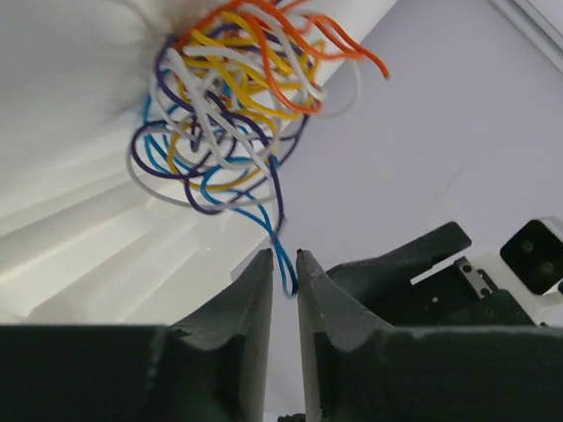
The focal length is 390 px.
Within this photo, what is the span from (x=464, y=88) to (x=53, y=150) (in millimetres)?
674

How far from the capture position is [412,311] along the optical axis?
265mm

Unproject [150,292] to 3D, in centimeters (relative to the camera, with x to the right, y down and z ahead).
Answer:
(-6.3, 4.0, 18.7)

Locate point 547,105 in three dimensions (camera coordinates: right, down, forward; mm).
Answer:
(437, -173, 618)

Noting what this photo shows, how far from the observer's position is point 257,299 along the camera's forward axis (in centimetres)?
9.2

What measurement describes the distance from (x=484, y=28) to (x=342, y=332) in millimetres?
688

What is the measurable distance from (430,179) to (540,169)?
18.2 centimetres

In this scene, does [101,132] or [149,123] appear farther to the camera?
[149,123]

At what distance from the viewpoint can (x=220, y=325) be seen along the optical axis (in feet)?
0.244

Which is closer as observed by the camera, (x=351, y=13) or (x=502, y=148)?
(x=351, y=13)

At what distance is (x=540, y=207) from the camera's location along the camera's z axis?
679 mm

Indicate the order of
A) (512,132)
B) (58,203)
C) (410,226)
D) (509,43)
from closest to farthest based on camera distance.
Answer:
(58,203) < (509,43) < (512,132) < (410,226)

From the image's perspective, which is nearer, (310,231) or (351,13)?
(351,13)

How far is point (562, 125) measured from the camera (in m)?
0.623

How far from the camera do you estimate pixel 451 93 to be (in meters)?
0.645

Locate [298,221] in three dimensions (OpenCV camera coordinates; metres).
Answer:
(0.035, 0.021, 0.798)

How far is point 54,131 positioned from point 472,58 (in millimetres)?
677

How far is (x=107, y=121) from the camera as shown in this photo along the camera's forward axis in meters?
0.120

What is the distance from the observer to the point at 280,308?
2.817ft

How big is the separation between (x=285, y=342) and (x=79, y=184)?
80.5 cm

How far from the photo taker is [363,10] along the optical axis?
0.354m

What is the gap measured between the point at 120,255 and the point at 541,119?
0.704 m

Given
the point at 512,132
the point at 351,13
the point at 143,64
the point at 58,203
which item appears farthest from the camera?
the point at 512,132
